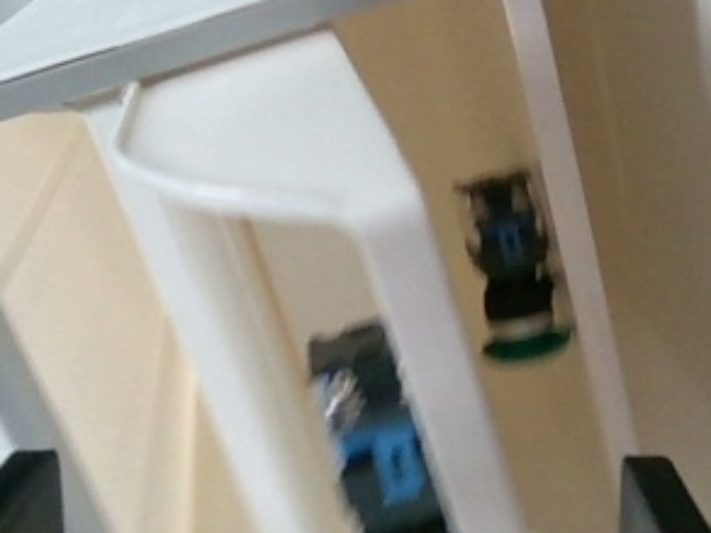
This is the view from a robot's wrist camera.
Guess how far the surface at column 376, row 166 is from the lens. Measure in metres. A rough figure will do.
0.18 metres
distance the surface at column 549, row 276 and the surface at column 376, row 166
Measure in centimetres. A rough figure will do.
23 centimetres
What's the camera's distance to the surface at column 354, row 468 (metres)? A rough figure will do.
0.23 metres
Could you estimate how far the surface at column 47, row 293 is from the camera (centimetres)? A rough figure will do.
37 centimetres
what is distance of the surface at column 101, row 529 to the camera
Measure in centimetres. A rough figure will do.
36 centimetres
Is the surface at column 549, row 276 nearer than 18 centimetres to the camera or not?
no
